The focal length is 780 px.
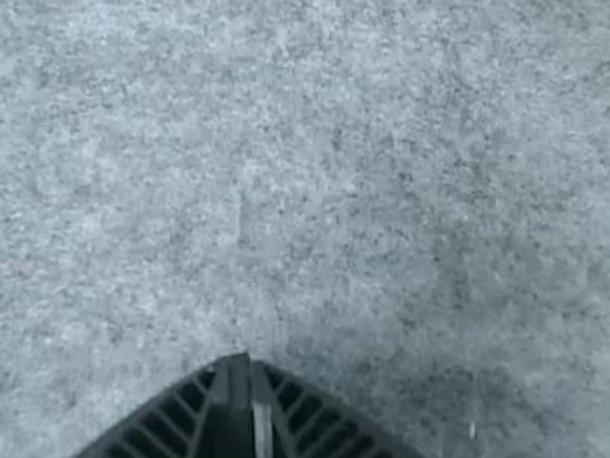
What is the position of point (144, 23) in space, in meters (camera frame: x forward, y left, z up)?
(0.207, 0.042, 0.054)

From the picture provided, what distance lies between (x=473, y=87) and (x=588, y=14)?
0.045m

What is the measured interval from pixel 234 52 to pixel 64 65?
43mm

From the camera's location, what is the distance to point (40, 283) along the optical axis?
0.172m

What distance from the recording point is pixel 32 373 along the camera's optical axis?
16.3 centimetres

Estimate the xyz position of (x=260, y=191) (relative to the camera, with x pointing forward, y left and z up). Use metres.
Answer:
(0.188, 0.011, 0.009)

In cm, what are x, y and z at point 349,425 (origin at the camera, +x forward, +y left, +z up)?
(10.9, -0.6, -2.8)

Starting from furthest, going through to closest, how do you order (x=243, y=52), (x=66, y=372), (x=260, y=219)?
(x=243, y=52) → (x=260, y=219) → (x=66, y=372)

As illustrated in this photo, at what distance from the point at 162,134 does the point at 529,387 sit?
0.343 ft

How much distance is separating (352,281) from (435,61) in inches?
2.71

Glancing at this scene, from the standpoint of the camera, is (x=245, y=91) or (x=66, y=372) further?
(x=245, y=91)

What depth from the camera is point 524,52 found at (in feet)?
0.704

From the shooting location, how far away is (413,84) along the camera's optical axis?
0.678ft

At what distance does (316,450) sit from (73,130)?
117 mm

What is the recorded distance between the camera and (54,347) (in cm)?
16.6

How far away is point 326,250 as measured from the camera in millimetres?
183

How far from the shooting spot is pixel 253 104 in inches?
7.82

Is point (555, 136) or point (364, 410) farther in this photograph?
point (555, 136)

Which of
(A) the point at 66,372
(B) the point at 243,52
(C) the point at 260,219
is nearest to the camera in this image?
(A) the point at 66,372

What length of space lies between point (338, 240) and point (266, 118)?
37 mm

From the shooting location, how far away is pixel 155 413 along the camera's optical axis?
0.112 meters

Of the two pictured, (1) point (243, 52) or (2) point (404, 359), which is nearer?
(2) point (404, 359)

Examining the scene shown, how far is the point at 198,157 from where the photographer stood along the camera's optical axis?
19.0 centimetres
